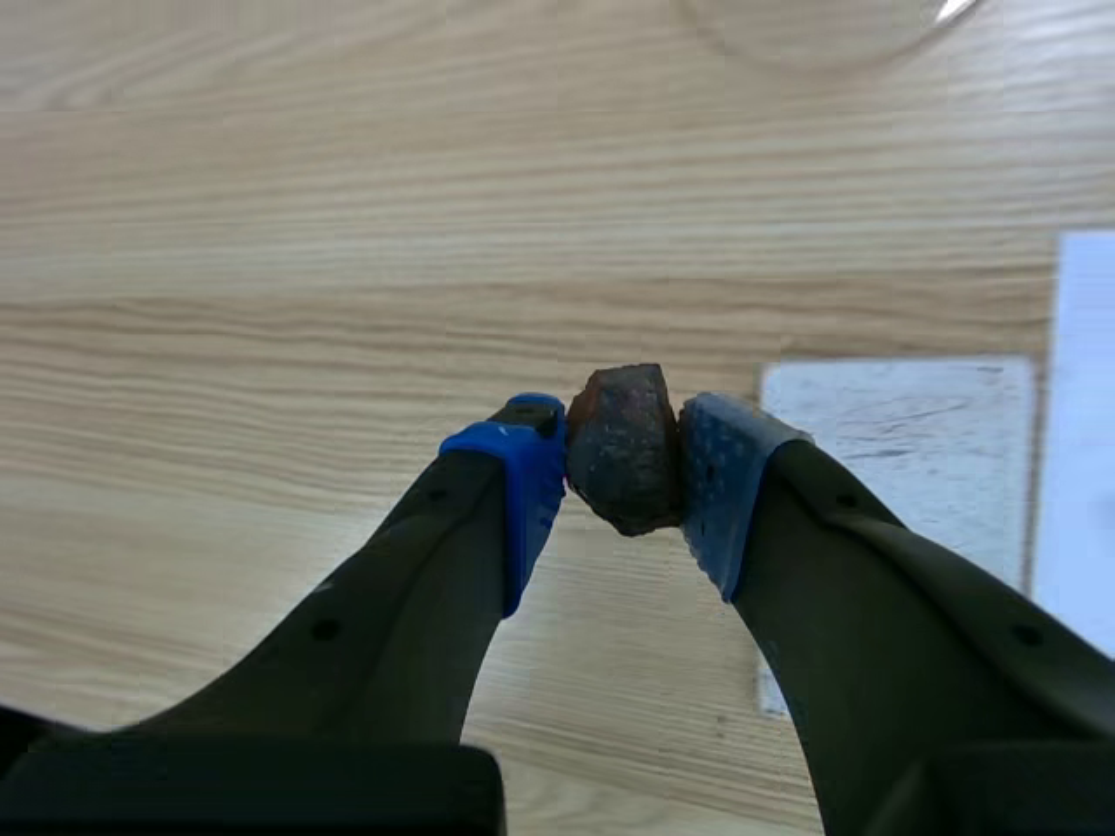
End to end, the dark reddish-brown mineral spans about 3.3 cm.
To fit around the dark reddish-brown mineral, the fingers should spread 2.2 cm.
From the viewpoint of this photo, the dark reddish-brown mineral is 13.1 cm away.
